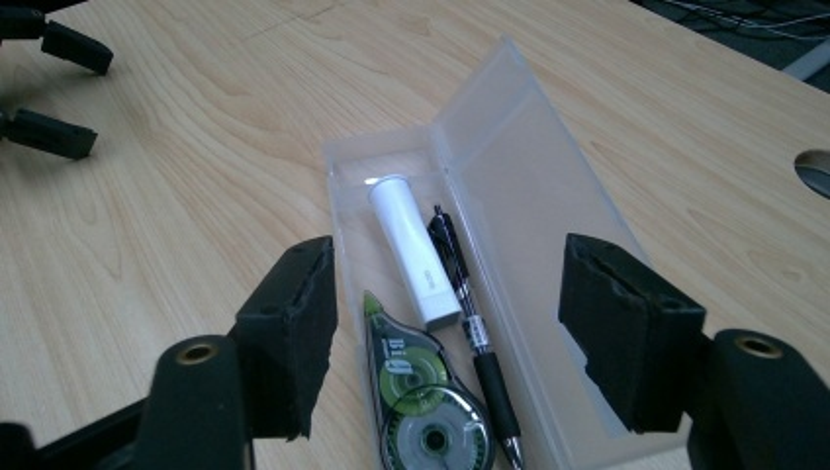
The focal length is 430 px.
less depth (the counter seen at <177, 196> vs the green correction-tape dispenser seen at <412, 382>) = green correction-tape dispenser
width (the white tube seen at <415, 251>) (centimetres) = 2.1
distance from camera to the black pen seen at <470, 314> (centimetres) = 21.8
